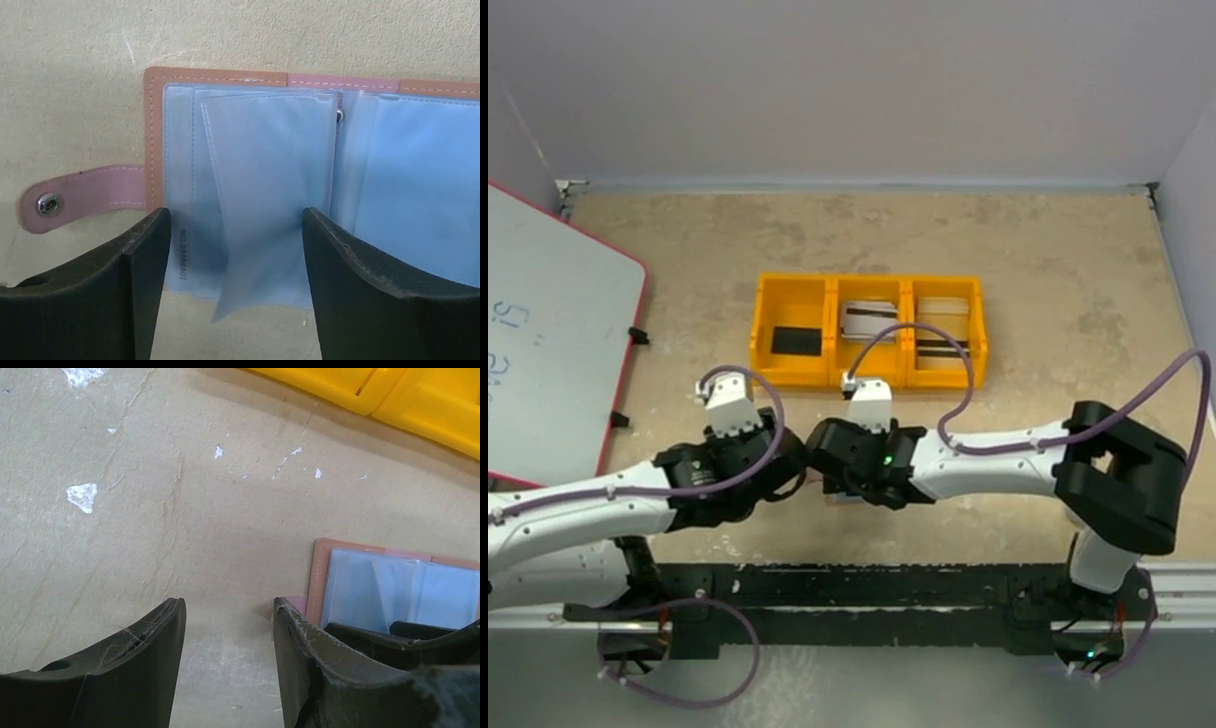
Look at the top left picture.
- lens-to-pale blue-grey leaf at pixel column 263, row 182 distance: 149 mm
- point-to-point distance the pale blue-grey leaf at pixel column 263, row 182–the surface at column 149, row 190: 54 mm
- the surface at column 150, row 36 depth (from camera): 145 mm
